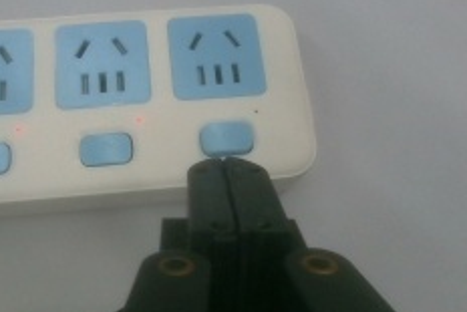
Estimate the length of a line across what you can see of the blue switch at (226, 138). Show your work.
True size ≈ 1.9 cm
Opposite edges: (200, 138), (254, 138)
Size in the image = 254 - 200 = 54 px
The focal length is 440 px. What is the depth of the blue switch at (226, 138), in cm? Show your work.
Distance = focal length · true size / size in the image = 440 · 1.9 / 54 = 15.5 cm
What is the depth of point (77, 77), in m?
0.16
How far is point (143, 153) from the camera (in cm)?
15.1
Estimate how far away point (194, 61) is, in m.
0.16
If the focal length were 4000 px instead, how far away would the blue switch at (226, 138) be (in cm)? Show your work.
Distance = focal length · true size / size in the image = 4000 · 1.9 / 54 = 140.7 cm
